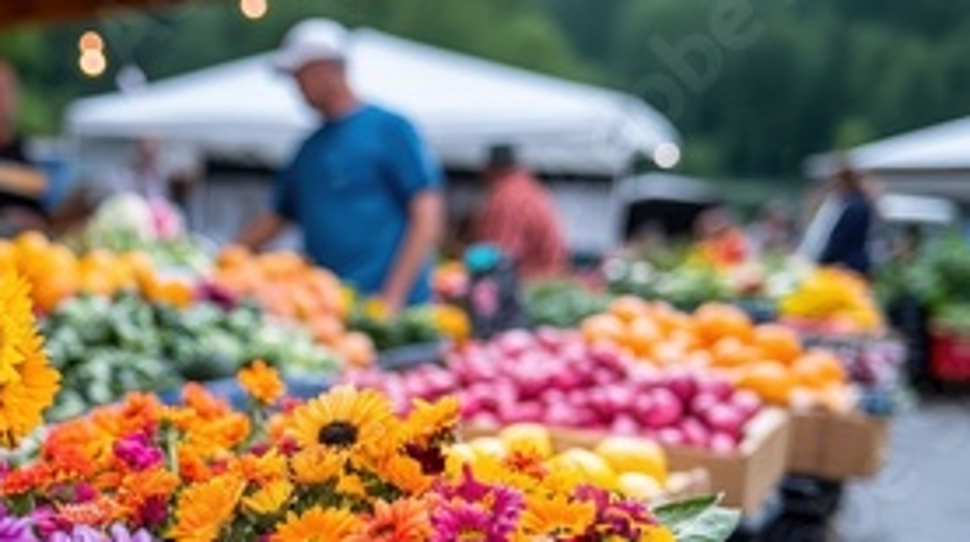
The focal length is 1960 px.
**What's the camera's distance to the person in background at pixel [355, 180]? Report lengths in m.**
4.900

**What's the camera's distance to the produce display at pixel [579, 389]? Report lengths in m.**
3.462

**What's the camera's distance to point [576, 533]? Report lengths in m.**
1.997

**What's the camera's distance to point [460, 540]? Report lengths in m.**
1.910

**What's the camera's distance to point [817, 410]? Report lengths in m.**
3.773

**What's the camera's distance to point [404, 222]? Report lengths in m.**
5.022

